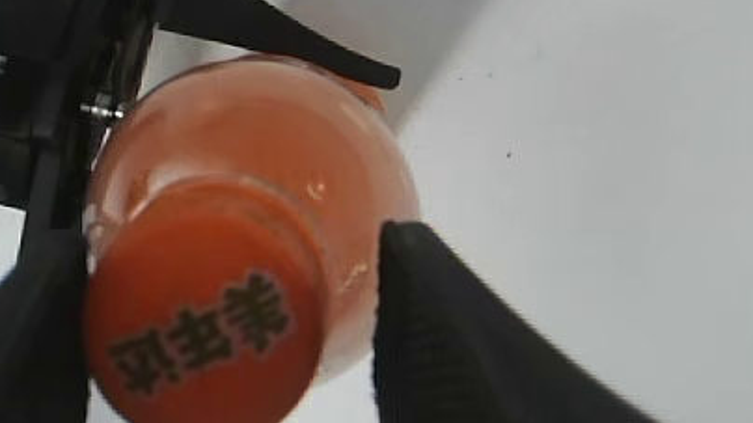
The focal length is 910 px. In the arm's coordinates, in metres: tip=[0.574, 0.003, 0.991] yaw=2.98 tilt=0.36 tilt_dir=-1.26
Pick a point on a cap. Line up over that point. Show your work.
Cap: pixel (202, 336)
Going straight down, the gripper lands at: (234, 296)
Error right in the picture ≈ -0.001 m
Error up in the picture ≈ 0.001 m
Picture right, in the arm's axes = (cos(yaw), sin(yaw)) = (cos(2.98), sin(2.98)) = (-0.987, 0.161)
Picture up, in the arm's axes = (-sin(yaw), cos(yaw)) = (-0.161, -0.987)
Move = error right * picture right + error up * picture up = -0.001 * (-0.987, 0.161) + 0.001 * (-0.161, -0.987) = (0.001, -0.001) m
Target = tip + move = (0.574, 0.003) + (0.001, -0.001) = (0.575, 0.002) m
Distance to move = sqrt(0.001^2 + (-0.001)^2) = 0.001 m
Lined up already (within 0.02 m)? 0.001 < 0.02, so yes
